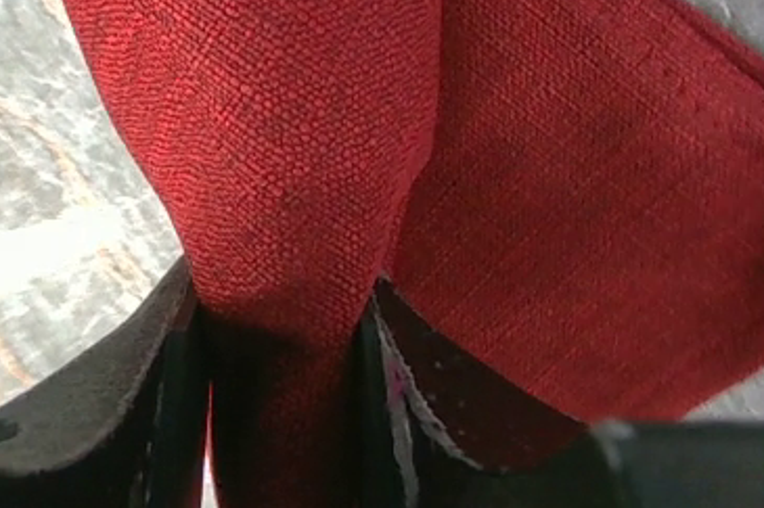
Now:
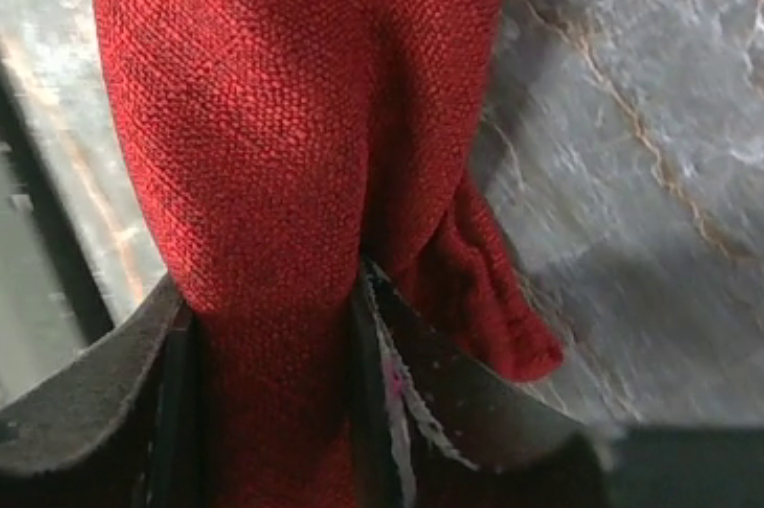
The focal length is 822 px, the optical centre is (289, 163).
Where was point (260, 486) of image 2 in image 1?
moved
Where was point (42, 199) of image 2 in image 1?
out of view
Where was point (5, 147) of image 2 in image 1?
out of view
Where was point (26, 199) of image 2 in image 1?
out of view
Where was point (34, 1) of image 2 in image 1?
out of view
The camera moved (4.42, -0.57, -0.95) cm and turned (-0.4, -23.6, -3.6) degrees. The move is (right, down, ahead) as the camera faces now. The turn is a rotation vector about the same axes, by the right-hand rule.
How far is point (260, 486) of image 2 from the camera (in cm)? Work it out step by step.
Same point in image 1: it moved, so can't triangulate
Depth by eye ≈ 12.2 cm
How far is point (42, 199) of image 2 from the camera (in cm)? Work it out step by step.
Same point in image 1: out of view, so can't triangulate
Depth by eye ≈ 23.5 cm
